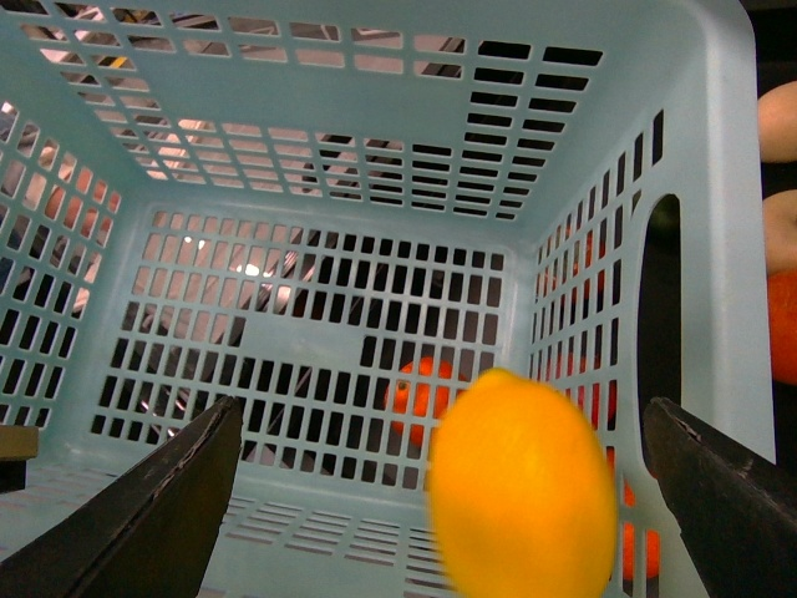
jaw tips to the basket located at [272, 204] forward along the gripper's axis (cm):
29.8
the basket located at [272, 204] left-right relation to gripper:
left
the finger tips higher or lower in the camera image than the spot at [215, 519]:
higher
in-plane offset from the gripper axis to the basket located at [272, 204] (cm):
left: 10.8, then down: 5.6
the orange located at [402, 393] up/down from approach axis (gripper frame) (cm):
down: 16.2
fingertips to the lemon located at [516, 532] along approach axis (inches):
1.0
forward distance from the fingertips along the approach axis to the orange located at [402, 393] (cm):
20.0
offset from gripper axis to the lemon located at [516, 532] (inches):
right: 1.2, then down: 2.9
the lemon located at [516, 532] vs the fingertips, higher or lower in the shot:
lower
